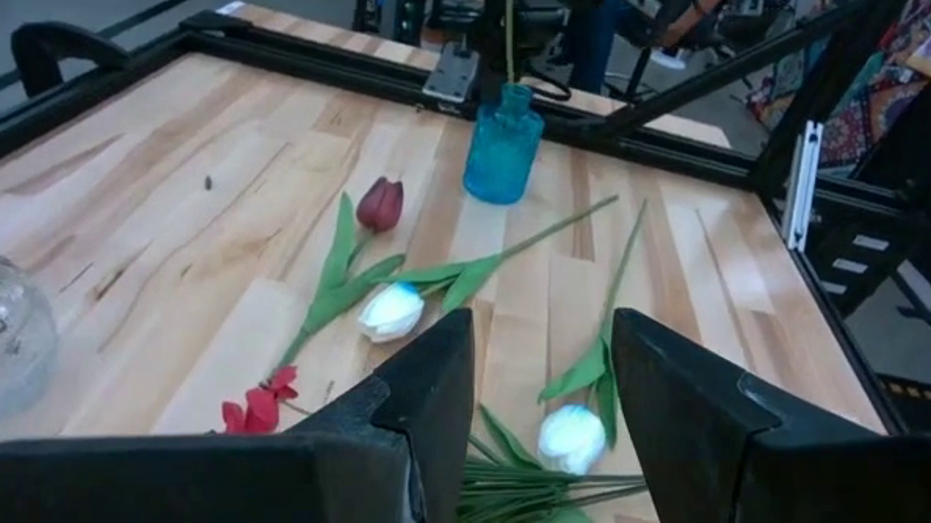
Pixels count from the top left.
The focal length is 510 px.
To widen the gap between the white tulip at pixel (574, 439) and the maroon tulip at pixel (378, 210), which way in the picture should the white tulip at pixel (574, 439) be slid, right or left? right
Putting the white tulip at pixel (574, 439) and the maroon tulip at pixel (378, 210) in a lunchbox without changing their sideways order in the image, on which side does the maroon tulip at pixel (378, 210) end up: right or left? left
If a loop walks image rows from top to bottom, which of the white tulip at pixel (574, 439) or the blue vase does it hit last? the white tulip
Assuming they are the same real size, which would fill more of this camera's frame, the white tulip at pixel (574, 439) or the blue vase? the white tulip
